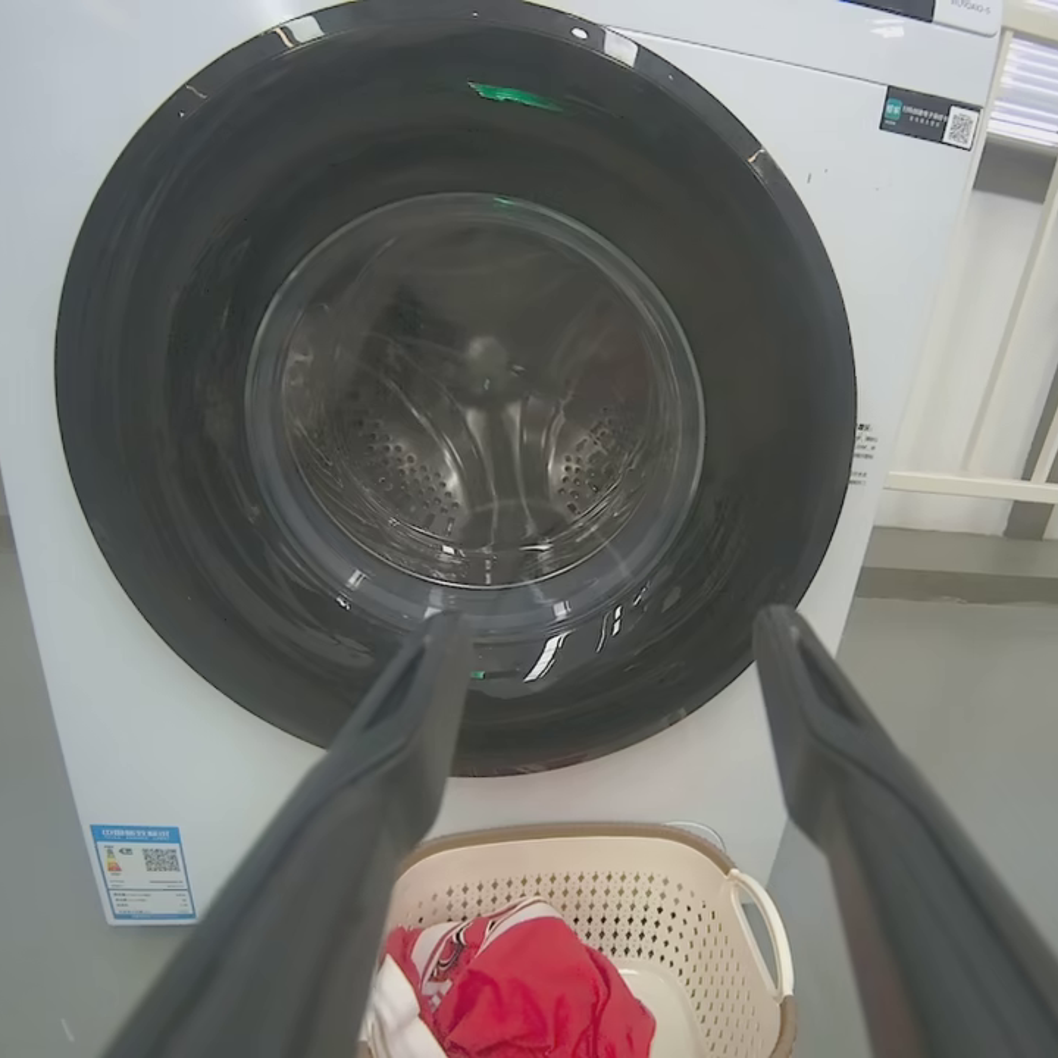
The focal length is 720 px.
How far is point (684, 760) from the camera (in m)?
0.633
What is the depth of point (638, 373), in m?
0.509
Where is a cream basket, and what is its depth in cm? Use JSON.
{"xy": [645, 886], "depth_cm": 65.4}
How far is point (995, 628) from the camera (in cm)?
150.0
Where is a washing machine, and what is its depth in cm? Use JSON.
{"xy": [456, 276], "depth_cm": 47.5}
